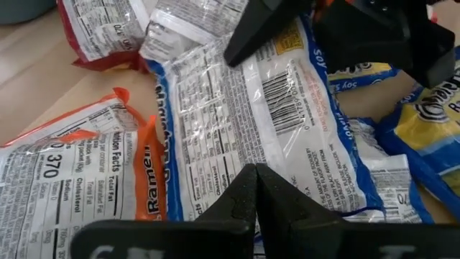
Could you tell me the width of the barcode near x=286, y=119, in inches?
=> 0.6 in
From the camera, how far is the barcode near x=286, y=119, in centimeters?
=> 12.7 cm
